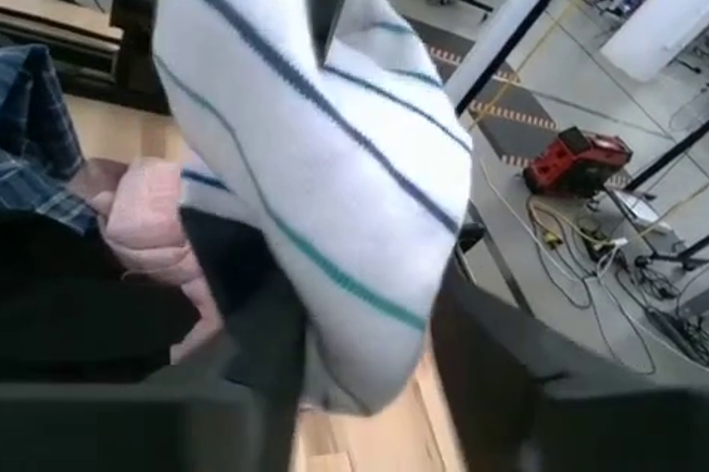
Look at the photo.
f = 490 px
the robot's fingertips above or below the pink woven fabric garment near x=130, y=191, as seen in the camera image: below
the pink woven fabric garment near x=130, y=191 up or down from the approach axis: down
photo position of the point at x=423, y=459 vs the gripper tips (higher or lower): lower
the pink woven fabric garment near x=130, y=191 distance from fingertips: 31 cm
